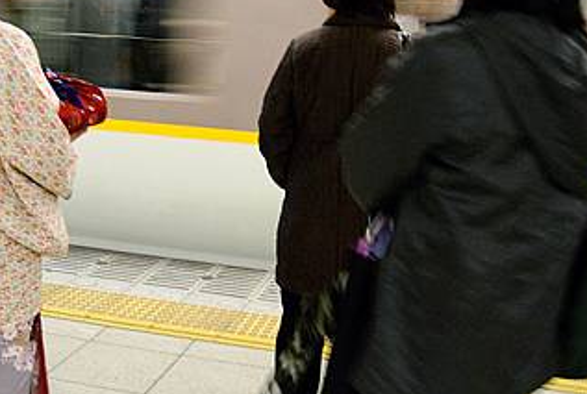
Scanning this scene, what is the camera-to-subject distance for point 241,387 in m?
3.18

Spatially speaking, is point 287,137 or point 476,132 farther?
point 287,137

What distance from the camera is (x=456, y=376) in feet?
4.57

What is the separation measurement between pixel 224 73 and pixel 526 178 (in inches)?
113

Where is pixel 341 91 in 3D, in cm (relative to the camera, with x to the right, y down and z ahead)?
(14, -30, 235)

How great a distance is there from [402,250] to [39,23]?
347 cm

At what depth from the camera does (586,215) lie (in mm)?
1406

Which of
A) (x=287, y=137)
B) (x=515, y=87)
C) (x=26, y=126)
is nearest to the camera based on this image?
(x=515, y=87)

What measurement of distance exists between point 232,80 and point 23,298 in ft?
6.65

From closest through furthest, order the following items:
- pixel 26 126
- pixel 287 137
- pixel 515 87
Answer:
pixel 515 87 < pixel 26 126 < pixel 287 137

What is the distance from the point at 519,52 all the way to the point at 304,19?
2.72m

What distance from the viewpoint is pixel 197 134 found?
4.14m

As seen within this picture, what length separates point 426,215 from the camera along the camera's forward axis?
1.37 meters

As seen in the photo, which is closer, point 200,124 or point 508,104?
point 508,104

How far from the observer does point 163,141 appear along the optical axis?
4.20 metres

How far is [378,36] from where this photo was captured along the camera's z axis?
2345mm

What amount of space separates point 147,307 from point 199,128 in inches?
37.1

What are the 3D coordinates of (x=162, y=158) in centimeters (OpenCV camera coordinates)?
(-69, -20, 423)

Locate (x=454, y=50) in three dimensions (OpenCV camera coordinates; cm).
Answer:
(25, -23, 128)

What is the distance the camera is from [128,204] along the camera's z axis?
4.42 m

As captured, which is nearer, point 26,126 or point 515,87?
point 515,87

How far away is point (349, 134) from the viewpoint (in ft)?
4.60

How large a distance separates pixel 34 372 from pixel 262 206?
75.0 inches
